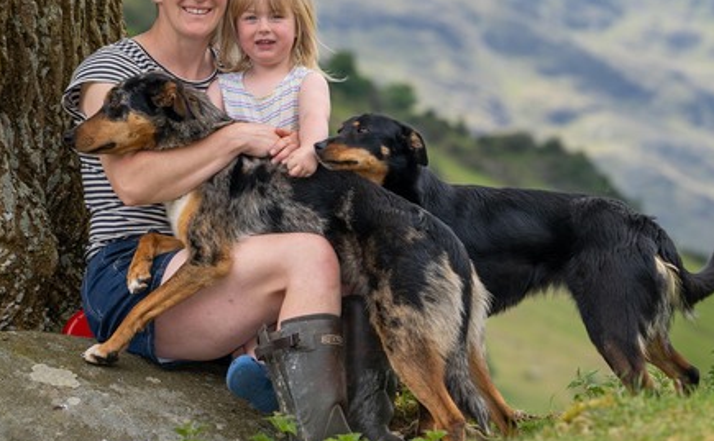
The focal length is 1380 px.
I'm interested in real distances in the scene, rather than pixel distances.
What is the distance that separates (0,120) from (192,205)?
1.70m

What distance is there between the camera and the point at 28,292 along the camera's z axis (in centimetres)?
797

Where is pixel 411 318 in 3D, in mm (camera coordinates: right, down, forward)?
(256, 466, 6546)

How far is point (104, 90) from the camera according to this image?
23.3 feet

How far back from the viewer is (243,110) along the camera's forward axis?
7430 millimetres

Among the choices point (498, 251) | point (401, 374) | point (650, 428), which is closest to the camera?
point (650, 428)

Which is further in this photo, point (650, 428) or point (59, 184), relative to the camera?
point (59, 184)

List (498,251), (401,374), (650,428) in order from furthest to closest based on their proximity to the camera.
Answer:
1. (498,251)
2. (401,374)
3. (650,428)

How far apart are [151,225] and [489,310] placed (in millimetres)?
1907

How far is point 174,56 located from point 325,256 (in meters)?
1.62

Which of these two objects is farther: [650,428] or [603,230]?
[603,230]

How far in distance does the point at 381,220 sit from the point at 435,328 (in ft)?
1.96

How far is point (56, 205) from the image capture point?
8136mm

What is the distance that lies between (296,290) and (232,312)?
0.41m

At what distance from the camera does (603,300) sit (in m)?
7.60

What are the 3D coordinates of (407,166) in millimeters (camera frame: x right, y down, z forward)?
(280, -299, 7593)

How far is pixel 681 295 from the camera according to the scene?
7.80m

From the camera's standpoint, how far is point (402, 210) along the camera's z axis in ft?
22.1

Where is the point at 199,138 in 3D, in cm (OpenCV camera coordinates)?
(-80, -42, 696)

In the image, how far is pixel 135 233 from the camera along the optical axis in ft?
24.0

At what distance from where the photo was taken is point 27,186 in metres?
7.96

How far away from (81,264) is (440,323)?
8.94 feet

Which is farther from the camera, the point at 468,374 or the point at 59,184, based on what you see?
the point at 59,184
